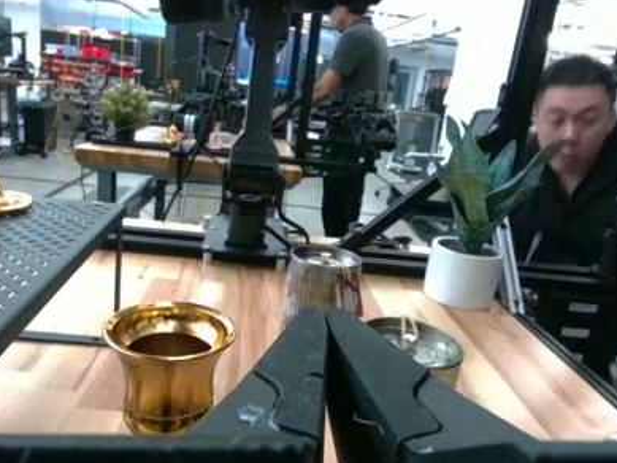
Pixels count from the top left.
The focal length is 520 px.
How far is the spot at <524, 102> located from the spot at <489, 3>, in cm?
344.9 cm

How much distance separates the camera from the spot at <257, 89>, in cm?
72.4 cm

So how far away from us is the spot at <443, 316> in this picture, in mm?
676 mm

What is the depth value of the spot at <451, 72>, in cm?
390.3 cm

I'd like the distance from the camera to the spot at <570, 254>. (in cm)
97.8 cm

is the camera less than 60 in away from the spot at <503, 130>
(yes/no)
yes

